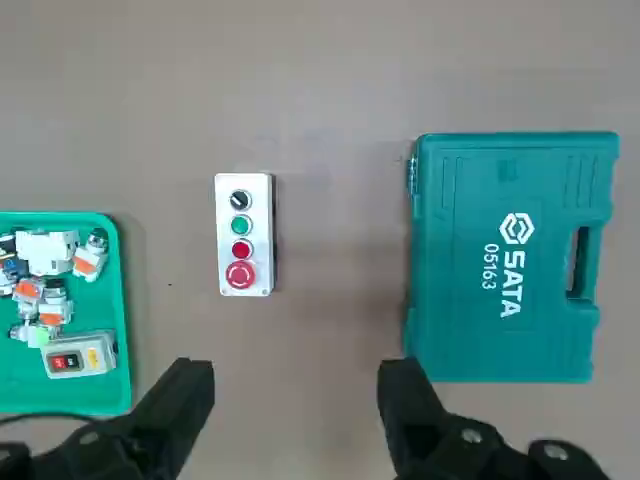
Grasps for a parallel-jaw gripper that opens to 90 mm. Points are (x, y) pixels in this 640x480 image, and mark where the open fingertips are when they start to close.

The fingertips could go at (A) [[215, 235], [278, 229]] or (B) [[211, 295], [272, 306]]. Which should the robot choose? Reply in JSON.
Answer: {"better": "A", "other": "slips"}

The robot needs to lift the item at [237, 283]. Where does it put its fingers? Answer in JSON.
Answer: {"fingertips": [[215, 233], [278, 234]]}

